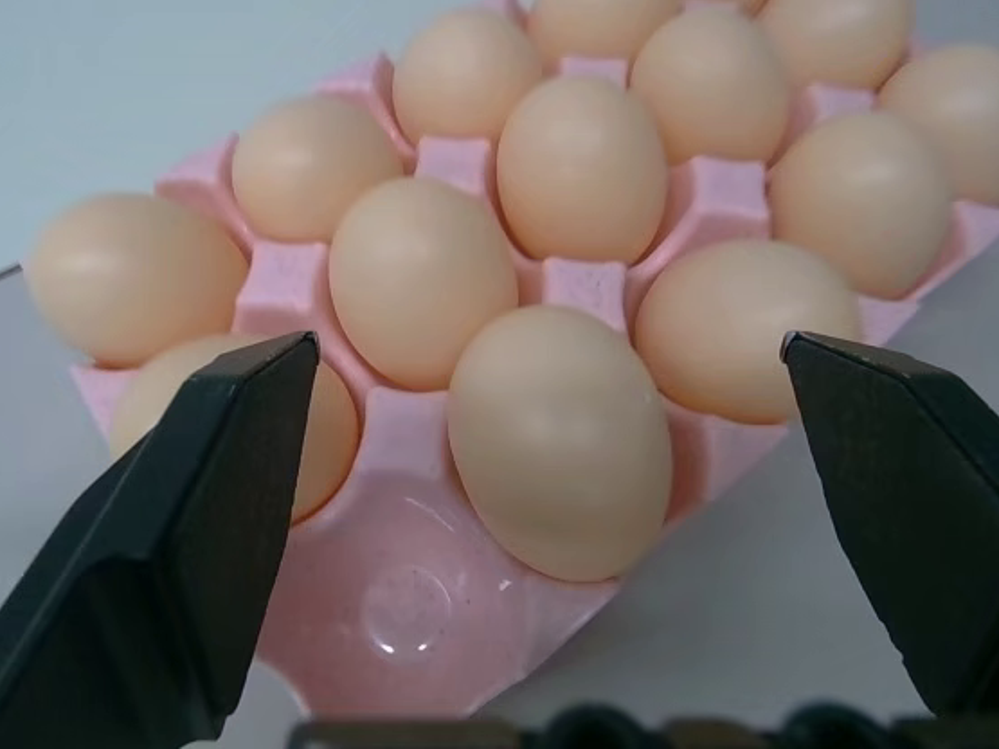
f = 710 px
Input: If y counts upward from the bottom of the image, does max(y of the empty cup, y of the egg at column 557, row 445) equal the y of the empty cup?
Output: No.
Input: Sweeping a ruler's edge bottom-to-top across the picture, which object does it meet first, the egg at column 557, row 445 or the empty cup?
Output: The empty cup.
